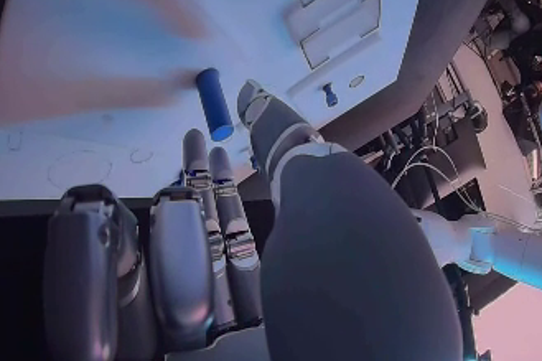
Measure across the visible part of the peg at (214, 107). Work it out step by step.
Actual size ~ 4.3 cm
Opposite edges: (204, 69), (224, 139)
Apparent size = sqrt((224 - 204)**2 + (139 - 69)**2) = 73 px
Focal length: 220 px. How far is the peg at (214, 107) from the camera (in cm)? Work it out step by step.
Depth = focal length * actual size / apparent size = 220 * 4.3 / 73 = 13.0 cm
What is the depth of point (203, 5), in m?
0.10
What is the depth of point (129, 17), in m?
0.09
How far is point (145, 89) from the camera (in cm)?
13.4
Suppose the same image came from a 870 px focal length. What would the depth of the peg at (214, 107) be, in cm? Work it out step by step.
Depth = focal length * actual size / apparent size = 870 * 4.3 / 73 = 51.2 cm
